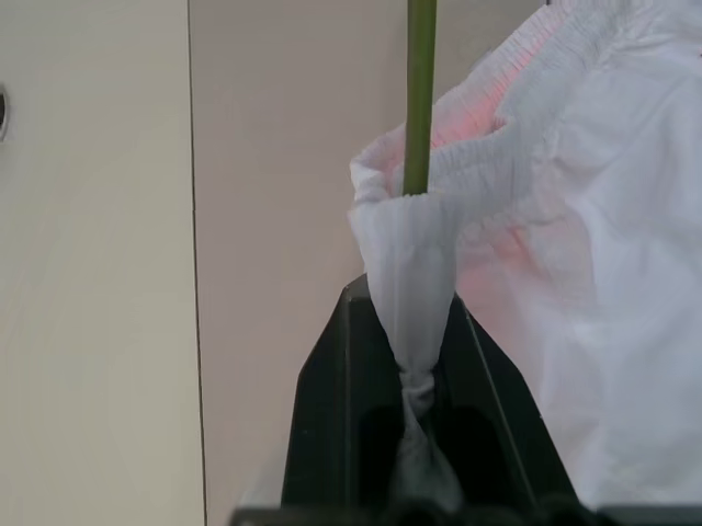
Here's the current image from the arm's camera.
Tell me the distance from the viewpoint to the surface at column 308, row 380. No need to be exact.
About 6 centimeters.
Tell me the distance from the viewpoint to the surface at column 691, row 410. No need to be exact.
About 16 centimeters.
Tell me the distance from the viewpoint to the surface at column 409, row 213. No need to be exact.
About 6 centimeters.
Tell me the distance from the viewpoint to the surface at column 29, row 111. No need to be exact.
About 36 centimeters.
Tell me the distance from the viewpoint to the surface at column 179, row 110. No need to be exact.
About 30 centimeters.
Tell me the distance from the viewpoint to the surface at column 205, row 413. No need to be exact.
About 24 centimeters.
